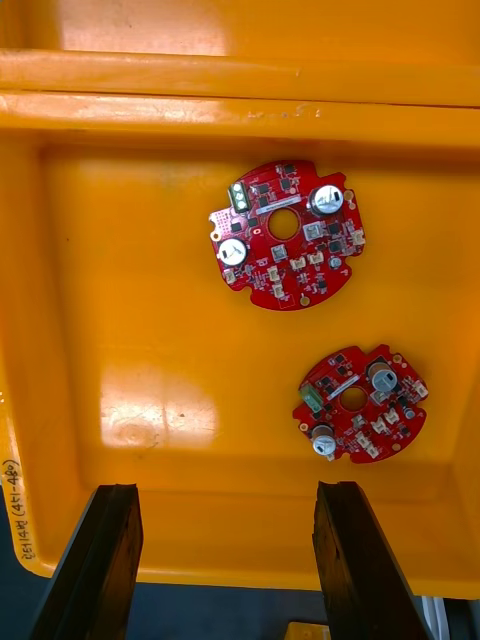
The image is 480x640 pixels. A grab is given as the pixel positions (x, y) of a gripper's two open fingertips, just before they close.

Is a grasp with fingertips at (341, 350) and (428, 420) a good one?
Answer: Yes

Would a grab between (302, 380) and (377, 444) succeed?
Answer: No

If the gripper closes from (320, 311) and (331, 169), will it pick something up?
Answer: Yes

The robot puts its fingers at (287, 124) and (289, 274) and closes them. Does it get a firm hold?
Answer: No

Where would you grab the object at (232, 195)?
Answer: [[318, 312], [324, 172]]

